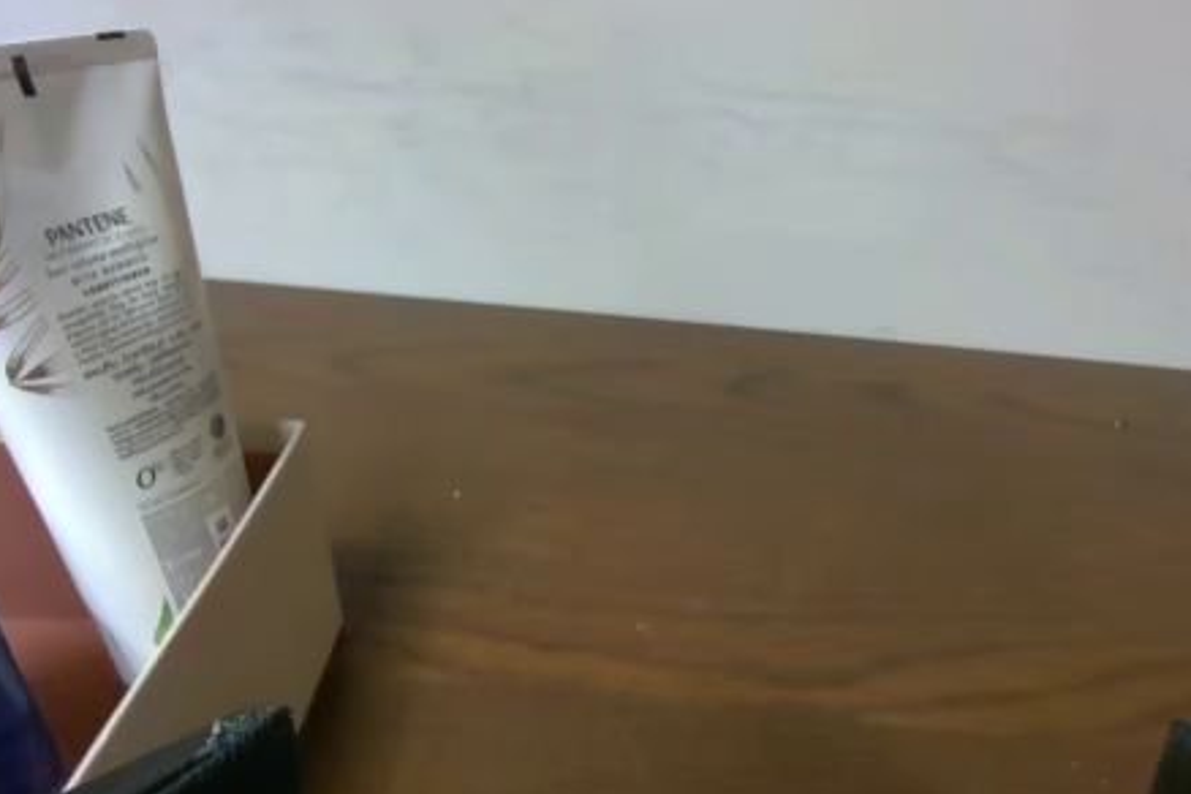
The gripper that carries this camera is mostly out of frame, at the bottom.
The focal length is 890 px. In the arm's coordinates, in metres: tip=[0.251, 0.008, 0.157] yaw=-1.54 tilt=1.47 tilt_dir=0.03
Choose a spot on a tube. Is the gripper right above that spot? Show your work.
Tube: pixel (12, 142)
Where the gripper would land: below the picture
Error right in the picture ~ -0.162 m
Error up in the picture ~ 0.142 m
Picture right, in the arm's axes = (cos(yaw), sin(yaw)) = (cos(-1.54), sin(-1.54)) = (0.031, -1.000)
Picture up, in the arm's axes = (-sin(yaw), cos(yaw)) = (1.000, 0.031)
Move = error right * picture right + error up * picture up = -0.162 * (0.031, -1.000) + 0.142 * (1.000, 0.031) = (0.137, 0.166) m
Target = tip + move = (0.251, 0.008) + (0.137, 0.166) = (0.388, 0.174) m
Distance to move = sqrt(0.137**2 + 0.166**2) = 0.215 m
Lined up (within 0.02 m)? 0.215 >= 0.02, so no
